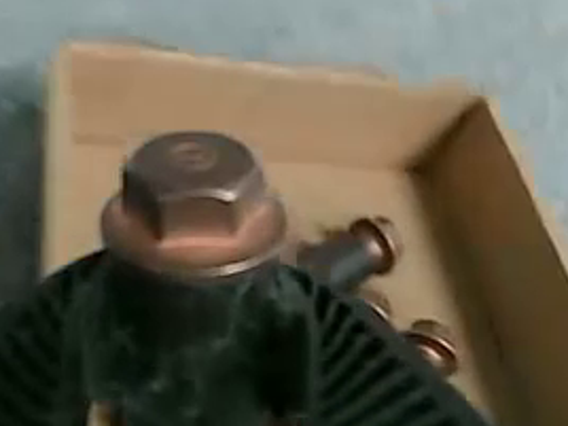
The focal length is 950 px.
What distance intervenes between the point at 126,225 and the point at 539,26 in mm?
410

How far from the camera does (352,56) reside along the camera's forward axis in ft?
1.361

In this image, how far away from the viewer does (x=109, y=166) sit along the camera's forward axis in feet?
1.038

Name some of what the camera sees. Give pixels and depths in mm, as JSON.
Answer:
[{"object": "box", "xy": [528, 287], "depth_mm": 312}, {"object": "copper bolt", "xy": [189, 202], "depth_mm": 106}, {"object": "dark sleeve", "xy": [187, 384], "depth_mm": 117}]

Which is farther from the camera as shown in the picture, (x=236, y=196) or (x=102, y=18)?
(x=102, y=18)

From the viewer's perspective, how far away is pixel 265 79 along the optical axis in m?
0.311

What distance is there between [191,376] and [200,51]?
28.1 centimetres

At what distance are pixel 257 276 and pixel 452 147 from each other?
0.827 feet

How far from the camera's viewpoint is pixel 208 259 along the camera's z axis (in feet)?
0.353

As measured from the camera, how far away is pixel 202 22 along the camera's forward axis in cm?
39.6

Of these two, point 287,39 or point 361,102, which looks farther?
point 287,39

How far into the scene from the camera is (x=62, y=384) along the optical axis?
0.102 meters

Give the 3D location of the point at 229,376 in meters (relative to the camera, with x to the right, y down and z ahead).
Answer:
(-0.007, 0.019, 0.118)

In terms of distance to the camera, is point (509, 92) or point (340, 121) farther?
point (509, 92)

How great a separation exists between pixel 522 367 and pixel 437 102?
9.4 centimetres

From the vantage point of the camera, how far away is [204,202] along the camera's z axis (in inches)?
4.19

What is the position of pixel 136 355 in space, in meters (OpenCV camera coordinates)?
(-0.017, 0.017, 0.116)

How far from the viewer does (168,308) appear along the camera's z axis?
0.361 feet
